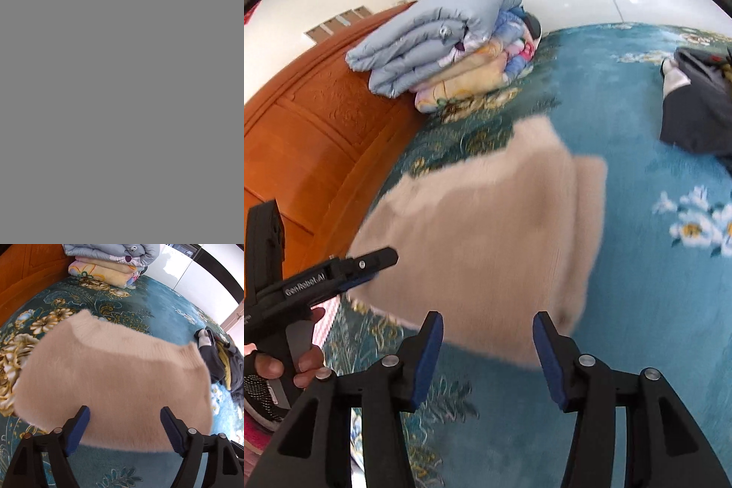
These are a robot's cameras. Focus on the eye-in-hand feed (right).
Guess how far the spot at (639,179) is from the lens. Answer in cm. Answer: 23.4
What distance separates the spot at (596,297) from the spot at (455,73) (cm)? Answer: 68.2
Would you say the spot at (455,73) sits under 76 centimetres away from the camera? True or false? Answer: true
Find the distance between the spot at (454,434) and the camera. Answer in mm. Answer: 196
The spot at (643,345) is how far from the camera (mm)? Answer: 154
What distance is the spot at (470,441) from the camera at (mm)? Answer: 184
